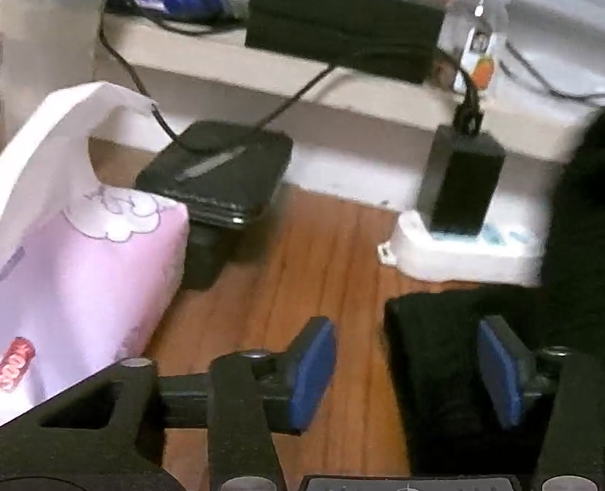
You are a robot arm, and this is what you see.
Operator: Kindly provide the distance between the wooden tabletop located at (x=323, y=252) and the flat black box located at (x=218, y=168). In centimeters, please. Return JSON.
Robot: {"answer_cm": 9.4}
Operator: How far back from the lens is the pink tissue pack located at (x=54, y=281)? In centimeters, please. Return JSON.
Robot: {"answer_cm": 19.1}
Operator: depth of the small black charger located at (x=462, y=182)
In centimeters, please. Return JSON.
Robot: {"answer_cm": 33.7}
